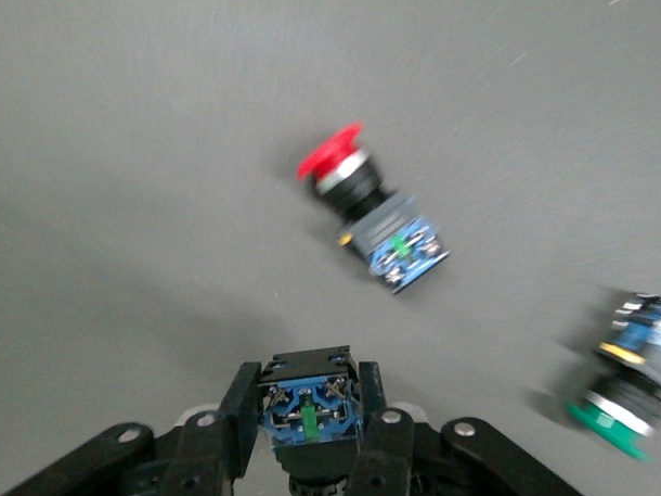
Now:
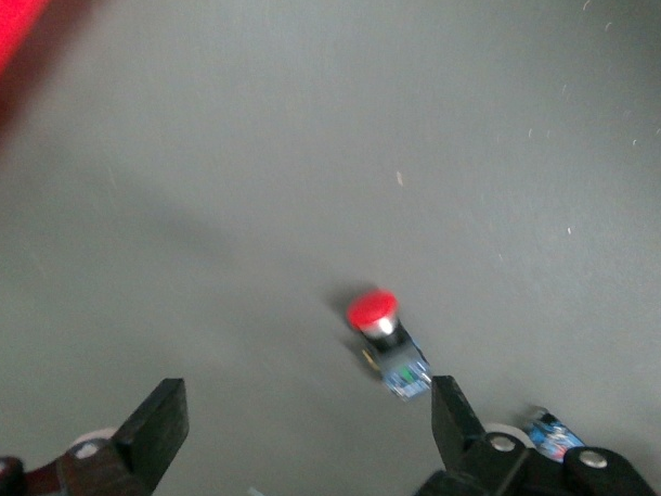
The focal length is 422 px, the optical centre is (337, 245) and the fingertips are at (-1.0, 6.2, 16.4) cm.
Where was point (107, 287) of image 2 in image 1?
out of view
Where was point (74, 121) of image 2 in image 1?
out of view
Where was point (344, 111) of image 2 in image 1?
out of view
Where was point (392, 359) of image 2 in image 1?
[375, 228]
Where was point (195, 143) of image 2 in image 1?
out of view
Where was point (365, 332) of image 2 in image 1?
[320, 186]
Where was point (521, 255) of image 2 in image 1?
[548, 54]
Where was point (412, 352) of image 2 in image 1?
[402, 209]
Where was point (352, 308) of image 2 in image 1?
[304, 164]
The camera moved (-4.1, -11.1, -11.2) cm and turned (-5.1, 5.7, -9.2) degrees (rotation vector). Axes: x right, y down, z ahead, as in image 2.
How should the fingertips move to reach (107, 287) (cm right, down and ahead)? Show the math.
Match in image 1: out of view, so can't triangulate
Depth by eye ≈ 31.5 cm
Right of the camera = (x - centre x) × depth / focal length = (107 - 337) × 31.5 / 422 = -17.2 cm
Down from the camera = (y - centre y) × depth / focal length = (287 - 245) × 31.5 / 422 = 3.1 cm
From the fingertips = (right, down, depth) - fingertips = (-17.2, 3.1, 31.5) - (-1.0, 6.2, 16.4) = (-16.2, -3.1, 15.1) cm
Between the fingers? no
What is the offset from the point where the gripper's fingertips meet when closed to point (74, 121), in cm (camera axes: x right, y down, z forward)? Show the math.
Match in image 1: out of view, so can't triangulate
Depth by eye ≈ 29.1 cm
Right of the camera ≈ -18.4 cm
Down from the camera ≈ -8.7 cm
From the fingertips = (right, down, depth) - fingertips = (-18.4, -8.7, 29.1) - (-1.0, 6.2, 16.4) = (-17.4, -14.9, 12.7) cm
Between the fingers? no
